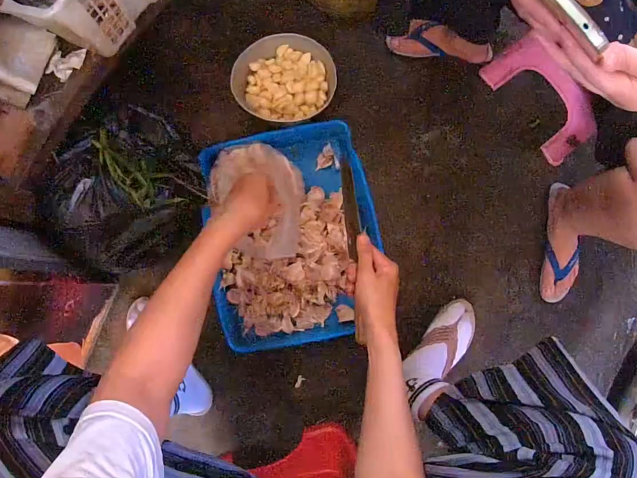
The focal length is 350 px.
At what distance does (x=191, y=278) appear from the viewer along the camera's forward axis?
1.105 ft

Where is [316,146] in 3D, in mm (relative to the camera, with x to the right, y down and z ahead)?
(-2, -168, 627)

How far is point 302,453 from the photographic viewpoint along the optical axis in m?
0.518

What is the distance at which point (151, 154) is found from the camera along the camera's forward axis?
509 mm

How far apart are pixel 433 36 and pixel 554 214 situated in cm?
45.7

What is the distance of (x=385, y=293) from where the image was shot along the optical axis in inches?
16.99

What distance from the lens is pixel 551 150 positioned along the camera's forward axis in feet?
2.179

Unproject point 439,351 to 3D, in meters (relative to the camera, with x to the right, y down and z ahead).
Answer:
(0.212, 0.193, 0.565)

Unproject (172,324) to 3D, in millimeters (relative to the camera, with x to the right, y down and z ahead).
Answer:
(-138, 82, 310)

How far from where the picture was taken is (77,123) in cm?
42.9

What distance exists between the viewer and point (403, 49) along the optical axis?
0.654m

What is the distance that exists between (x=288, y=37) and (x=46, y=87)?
45.3cm

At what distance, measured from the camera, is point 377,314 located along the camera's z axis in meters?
0.417

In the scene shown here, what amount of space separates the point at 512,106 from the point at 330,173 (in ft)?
1.539

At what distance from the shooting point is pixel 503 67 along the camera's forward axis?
25.94 inches

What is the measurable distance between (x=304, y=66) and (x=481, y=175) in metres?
0.418
